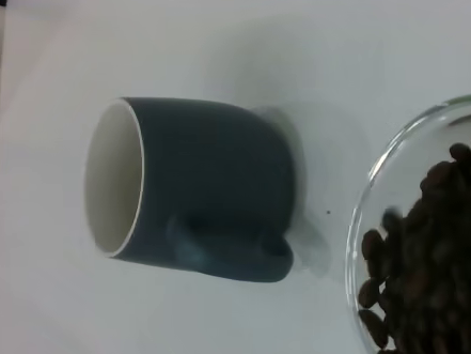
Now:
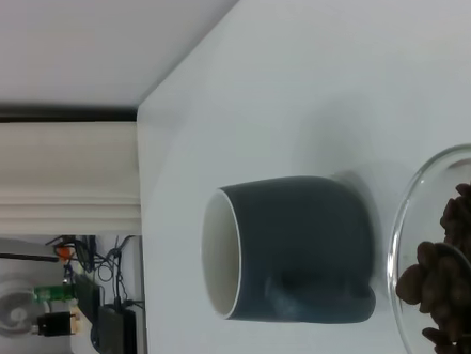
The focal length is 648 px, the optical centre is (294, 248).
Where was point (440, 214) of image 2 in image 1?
[423, 176]
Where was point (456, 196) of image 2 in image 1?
[451, 159]
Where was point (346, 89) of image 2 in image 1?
[284, 11]
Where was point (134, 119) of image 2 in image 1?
[2, 3]
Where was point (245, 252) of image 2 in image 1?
[148, 183]
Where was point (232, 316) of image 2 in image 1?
[119, 255]
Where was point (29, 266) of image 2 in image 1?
out of view
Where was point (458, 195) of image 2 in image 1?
[452, 158]
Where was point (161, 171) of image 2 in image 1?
[30, 70]
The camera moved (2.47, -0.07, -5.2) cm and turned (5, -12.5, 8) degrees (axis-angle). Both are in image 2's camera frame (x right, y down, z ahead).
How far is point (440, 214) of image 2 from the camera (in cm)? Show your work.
In image 1: (423, 176)
Lens distortion: small
Without the rotation = (423, 176) rotated by (-5, 12.5, -8) degrees = (569, 201)
Parallax in x = 569 - 440 = 129 px
Pixels from centre = 569 - 294 = 275 px
Depth = (focal length · move right - pixels from centre · move ahead) / parallax = (648 · 2.47 - 275 · (-5.2)) / 129 = (1600.56 - (-1430)) / 129 = 3030.56 / 129 = 23.5 cm
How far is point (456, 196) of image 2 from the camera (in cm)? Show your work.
In image 1: (451, 159)
Lens distortion: small
Without the rotation = (451, 159) rotated by (-5, 12.5, -8) degrees = (597, 179)
Parallax in x = 597 - 456 = 141 px
Pixels from centre = 597 - 294 = 303 px
Depth = (focal length · move right - pixels from centre · move ahead) / parallax = (648 · 2.47 - 303 · (-5.2)) / 141 = (1600.56 - (-1575.6)) / 141 = 3176.16 / 141 = 22.5 cm
